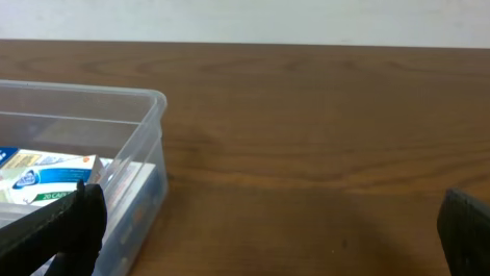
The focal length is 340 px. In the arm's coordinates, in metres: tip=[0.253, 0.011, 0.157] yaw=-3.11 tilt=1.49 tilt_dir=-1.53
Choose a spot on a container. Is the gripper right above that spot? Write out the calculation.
Container: at (72, 119)
Spot straight below the gripper: below the image
Error right in the image ≈ -0.190 m
Error up in the image ≈ 0.190 m
Image right, in the arm's axes = (cos(yaw), sin(yaw)) = (cos(-3.11), sin(-3.11)) = (-1.000, -0.032)
Image up, in the arm's axes = (-sin(yaw), cos(yaw)) = (0.032, -1.000)
Move = error right * image right + error up * image up = -0.190 * (-1.000, -0.032) + 0.190 * (0.032, -1.000) = (0.196, -0.184) m
New position = tip + move = (0.253, 0.011) + (0.196, -0.184) = (0.449, -0.173) m
Distance to move = sqrt(0.196^2 + (-0.184)^2) = 0.269 m
Lined up (within 0.02 m)? 0.269 >= 0.02, so no
